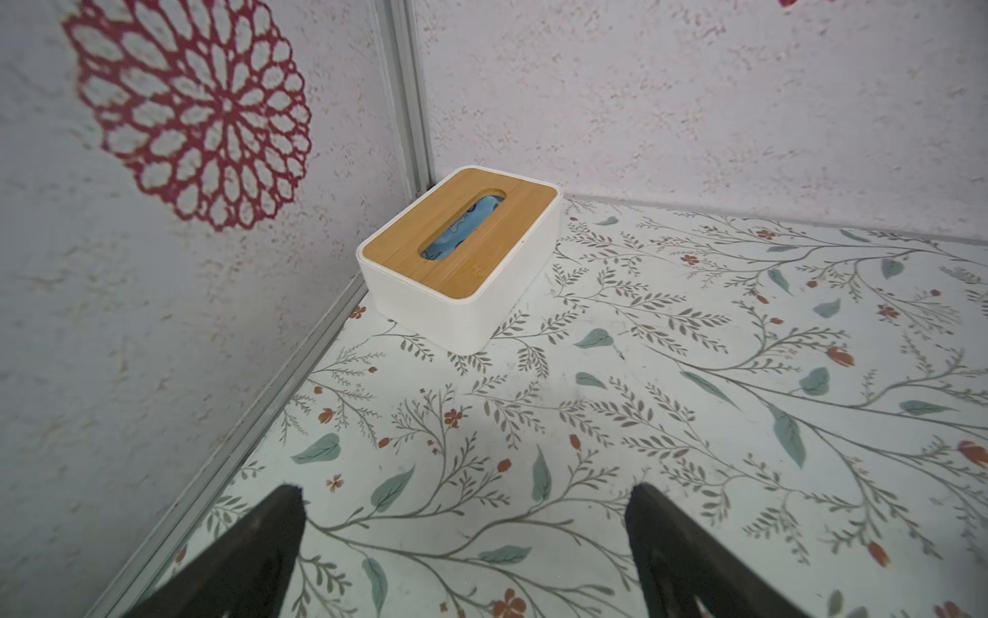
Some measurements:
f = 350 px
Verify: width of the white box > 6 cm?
Yes.
